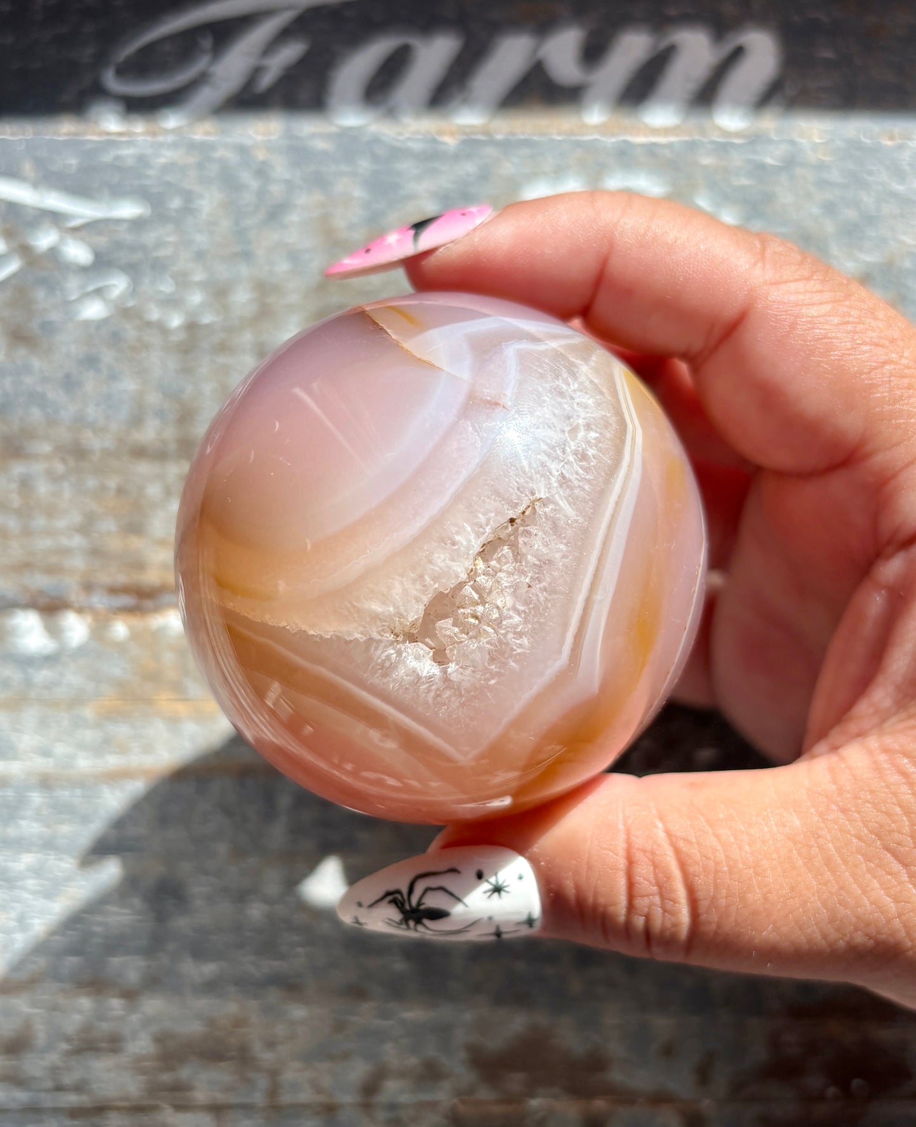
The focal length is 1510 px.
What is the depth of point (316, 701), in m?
0.156
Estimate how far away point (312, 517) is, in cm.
15.4
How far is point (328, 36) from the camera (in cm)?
23.7
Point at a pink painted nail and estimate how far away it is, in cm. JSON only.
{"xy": [410, 241], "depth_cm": 19.6}
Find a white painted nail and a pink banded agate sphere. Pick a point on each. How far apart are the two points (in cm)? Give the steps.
White painted nail: at (450, 895), depth ≈ 17.0 cm
Pink banded agate sphere: at (438, 559), depth ≈ 15.3 cm
Gap in the image plane ≈ 3.8 cm
Depth gap = 17.0 - 15.3 = 1.7 cm
Total distance = √(gap in the image plane² + depth gap²) = √(3.8² + 1.7²) = 4.2 cm
